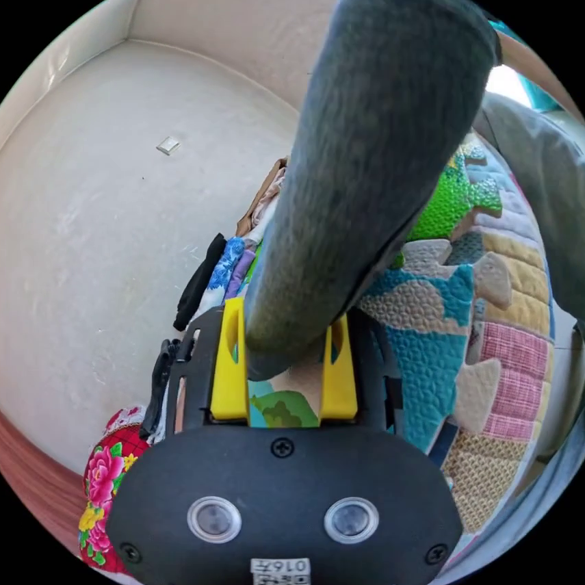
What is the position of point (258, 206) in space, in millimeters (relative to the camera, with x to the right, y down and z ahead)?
(-155, -399, 838)

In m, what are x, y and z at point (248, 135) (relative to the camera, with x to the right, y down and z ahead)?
(-0.349, -1.270, 1.222)

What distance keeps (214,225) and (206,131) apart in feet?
2.607

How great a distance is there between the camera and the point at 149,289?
936 mm

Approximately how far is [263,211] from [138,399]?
51.58 inches

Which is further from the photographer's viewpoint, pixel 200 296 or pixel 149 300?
pixel 149 300

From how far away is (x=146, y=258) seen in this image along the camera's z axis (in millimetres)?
927

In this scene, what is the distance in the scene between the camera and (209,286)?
0.720m

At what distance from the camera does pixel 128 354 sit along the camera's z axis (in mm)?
844

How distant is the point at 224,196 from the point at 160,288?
0.732 metres

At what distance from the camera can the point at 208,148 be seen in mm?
1074

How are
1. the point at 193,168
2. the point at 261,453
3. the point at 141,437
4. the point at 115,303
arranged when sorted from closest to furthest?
the point at 261,453
the point at 141,437
the point at 115,303
the point at 193,168

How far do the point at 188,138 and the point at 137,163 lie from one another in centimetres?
40.6

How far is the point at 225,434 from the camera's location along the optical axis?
47 mm

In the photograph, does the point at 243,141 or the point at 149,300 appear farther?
the point at 243,141

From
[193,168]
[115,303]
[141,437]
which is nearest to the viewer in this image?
[141,437]

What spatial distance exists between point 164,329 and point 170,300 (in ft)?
0.590

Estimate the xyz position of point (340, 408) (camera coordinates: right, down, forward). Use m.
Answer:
(0.018, 0.043, 0.063)

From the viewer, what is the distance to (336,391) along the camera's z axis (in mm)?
68

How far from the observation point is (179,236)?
102.6cm

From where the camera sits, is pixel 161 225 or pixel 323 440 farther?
pixel 161 225

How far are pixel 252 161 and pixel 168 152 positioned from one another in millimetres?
627

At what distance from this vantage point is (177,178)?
0.989m
